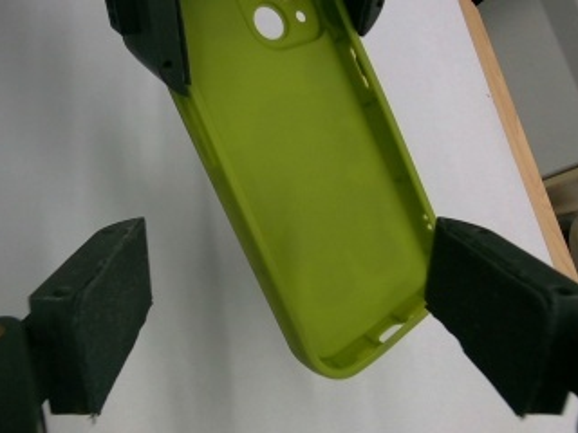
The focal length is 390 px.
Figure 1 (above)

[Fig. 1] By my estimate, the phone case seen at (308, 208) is 0.141 metres from the camera.
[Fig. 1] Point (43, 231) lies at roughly 0.160 metres from the camera.
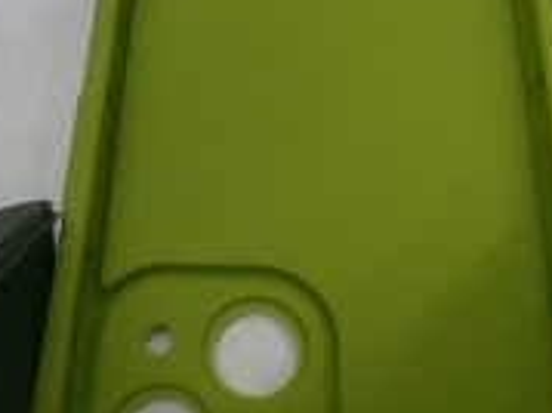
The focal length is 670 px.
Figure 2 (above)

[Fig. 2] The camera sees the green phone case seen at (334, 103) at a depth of 0.106 metres.
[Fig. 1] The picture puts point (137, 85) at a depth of 0.209 metres.
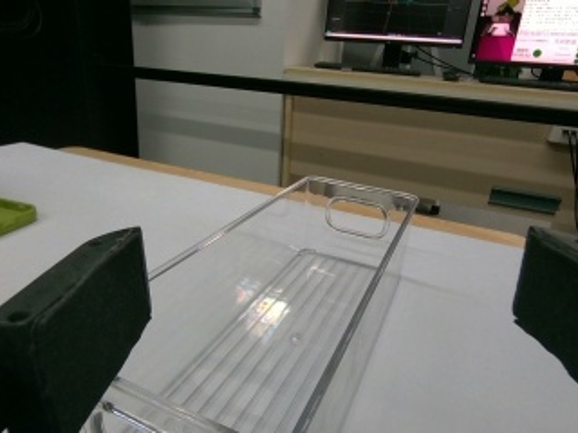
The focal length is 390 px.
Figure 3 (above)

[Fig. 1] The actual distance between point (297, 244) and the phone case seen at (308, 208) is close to 0.014 metres.
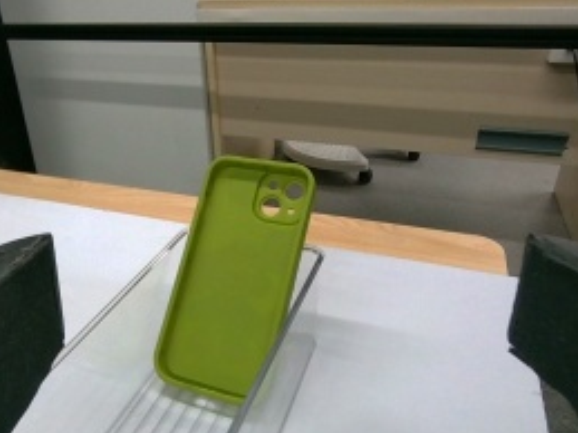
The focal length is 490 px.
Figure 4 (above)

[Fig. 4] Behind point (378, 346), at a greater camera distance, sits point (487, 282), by 0.065 metres.
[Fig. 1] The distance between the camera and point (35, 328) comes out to 0.058 metres.
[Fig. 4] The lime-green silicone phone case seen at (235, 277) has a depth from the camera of 0.308 metres.
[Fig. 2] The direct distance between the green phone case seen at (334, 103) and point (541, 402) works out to 0.052 metres.
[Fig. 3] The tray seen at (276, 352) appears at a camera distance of 0.242 metres.
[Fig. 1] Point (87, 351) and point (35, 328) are 0.009 metres apart.
